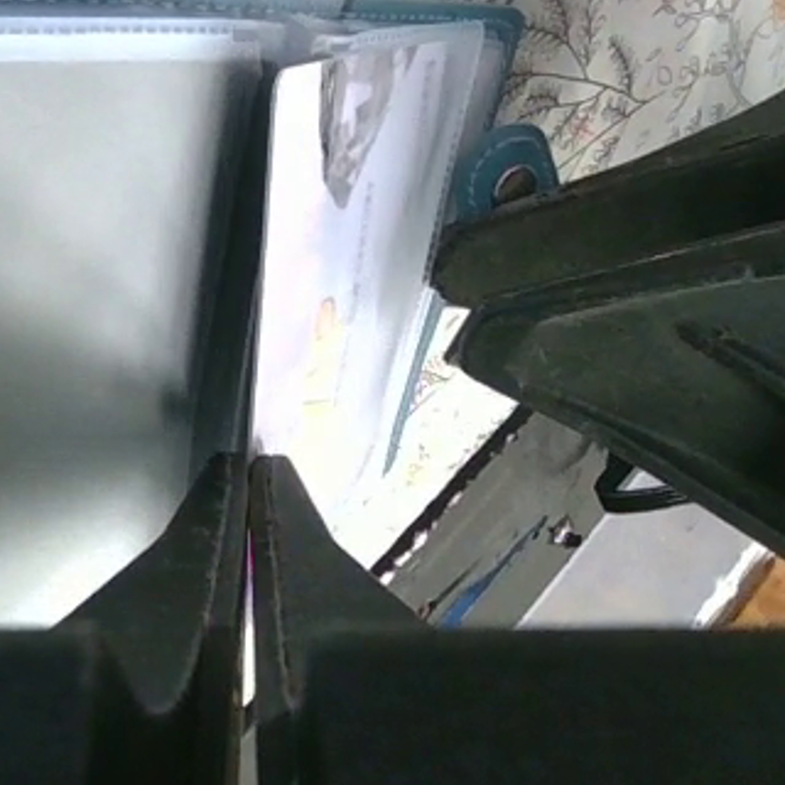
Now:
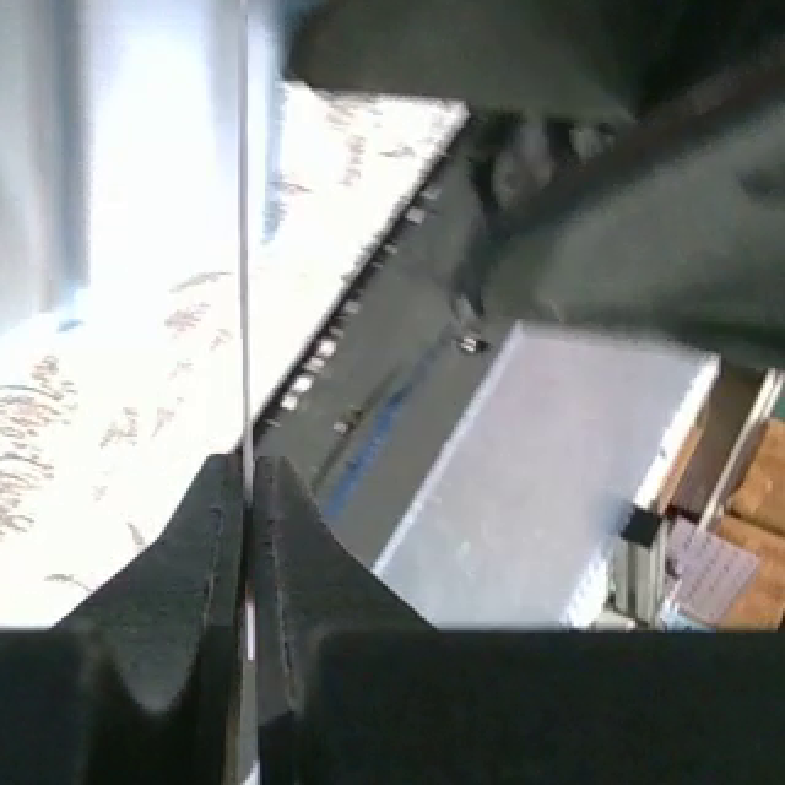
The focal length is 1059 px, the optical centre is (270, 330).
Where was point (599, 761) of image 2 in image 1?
on the gripper
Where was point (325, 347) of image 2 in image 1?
[418, 539]
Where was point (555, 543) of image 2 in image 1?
hidden
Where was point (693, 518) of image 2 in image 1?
hidden
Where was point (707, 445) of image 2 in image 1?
hidden
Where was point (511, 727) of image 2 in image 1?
on the gripper
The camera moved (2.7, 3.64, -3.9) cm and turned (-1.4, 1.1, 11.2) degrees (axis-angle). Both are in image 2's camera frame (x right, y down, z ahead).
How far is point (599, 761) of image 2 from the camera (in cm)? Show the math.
Same point in image 1: it moves with the camera, so can't triangulate
Depth ≈ 3.1 cm
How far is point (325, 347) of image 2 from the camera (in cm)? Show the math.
Same point in image 1: (418, 539)
Lens distortion: small
With the camera's turn undone = (418, 539) rotated by (1.4, -1.1, -11.2) degrees = (432, 481)
Parallax in y = 481 - 347 = 134 px
Pixels from centre = 481 - 330 = 151 px
Depth = (focal length · move down - pixels from centre · move ahead) / parallax = (1059 · 3.64 - 151 · (-3.9)) / 134 = (3854.76 - (-588.9)) / 134 = 4443.66 / 134 = 33.2 cm
